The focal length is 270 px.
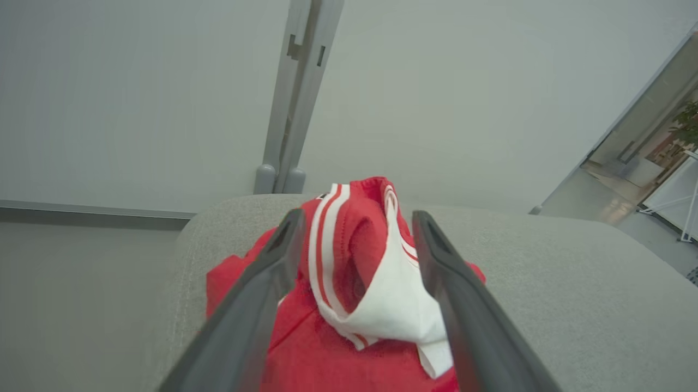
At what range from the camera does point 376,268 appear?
0.451 feet

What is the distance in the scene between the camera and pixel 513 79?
2.045ft

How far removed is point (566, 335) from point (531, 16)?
0.618m

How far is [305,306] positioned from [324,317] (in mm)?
17

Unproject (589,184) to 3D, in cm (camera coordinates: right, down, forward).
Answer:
(259.7, -34.2, 283.5)

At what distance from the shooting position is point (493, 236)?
403 millimetres

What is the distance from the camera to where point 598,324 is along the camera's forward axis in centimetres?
30.6

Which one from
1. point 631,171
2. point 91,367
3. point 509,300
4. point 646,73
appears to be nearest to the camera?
point 509,300

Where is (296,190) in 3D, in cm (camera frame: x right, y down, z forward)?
(-13.1, -6.3, 65.4)

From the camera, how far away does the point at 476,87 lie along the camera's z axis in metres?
0.613

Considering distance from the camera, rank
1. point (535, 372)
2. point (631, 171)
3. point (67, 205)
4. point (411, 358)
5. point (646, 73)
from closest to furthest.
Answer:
point (535, 372) → point (411, 358) → point (67, 205) → point (646, 73) → point (631, 171)

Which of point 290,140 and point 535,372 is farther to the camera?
point 290,140

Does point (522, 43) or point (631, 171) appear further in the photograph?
point (631, 171)

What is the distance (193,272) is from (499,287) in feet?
1.060

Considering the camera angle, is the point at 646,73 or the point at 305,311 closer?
the point at 305,311

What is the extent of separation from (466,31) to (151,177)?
70.8cm

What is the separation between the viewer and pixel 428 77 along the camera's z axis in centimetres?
57.0

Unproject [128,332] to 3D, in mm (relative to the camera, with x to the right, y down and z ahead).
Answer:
(-400, 212, 467)

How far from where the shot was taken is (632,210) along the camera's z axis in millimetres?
2561

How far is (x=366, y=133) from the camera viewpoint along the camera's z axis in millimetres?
617

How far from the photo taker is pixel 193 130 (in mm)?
516

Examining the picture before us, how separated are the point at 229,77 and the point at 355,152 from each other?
298 mm

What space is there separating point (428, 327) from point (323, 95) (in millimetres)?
506
